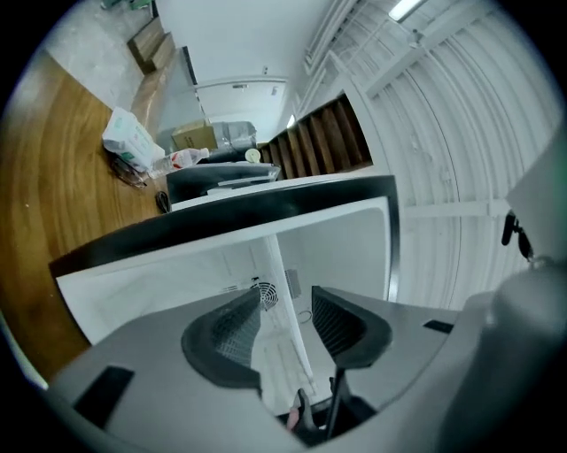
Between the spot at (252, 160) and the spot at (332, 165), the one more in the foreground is the spot at (252, 160).
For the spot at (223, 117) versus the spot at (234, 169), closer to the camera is the spot at (234, 169).
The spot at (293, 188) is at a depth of 0.09 meters.
